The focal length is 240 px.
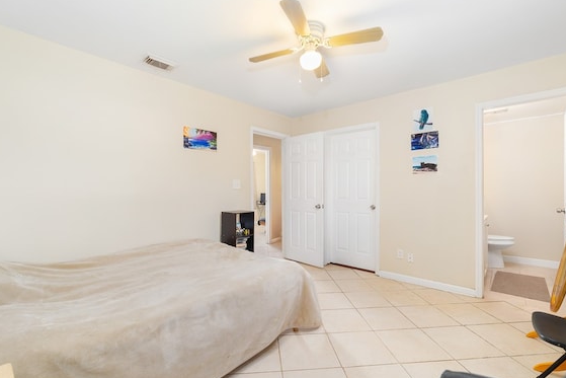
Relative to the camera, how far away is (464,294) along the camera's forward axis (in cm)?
274

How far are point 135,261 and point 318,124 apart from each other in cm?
321

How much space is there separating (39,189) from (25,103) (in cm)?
69

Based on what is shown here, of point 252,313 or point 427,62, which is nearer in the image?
point 252,313

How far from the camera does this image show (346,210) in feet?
12.7

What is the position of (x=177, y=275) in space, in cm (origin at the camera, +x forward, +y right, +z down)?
(181, -79, 64)

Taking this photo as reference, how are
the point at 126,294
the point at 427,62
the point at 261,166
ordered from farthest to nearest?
the point at 261,166 → the point at 427,62 → the point at 126,294

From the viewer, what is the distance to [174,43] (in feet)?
6.97

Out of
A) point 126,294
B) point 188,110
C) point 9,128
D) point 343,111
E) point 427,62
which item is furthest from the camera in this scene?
point 343,111

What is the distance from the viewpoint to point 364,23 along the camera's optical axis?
72.7 inches

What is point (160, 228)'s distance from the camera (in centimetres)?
272

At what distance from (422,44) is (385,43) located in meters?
0.33

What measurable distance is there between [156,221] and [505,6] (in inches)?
137

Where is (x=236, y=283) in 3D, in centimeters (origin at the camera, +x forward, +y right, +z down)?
(163, -31, 63)

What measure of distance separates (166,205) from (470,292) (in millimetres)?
3585

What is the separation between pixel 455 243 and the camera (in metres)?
2.83

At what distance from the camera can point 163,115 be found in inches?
109

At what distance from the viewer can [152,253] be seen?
7.61 ft

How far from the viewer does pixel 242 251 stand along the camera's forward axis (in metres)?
2.35

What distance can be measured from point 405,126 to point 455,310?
219 cm

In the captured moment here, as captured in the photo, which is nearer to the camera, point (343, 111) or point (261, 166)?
point (343, 111)

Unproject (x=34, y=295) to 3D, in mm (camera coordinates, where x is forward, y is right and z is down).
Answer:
(1452, -1478, 634)

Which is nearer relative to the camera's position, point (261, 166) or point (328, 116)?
point (328, 116)
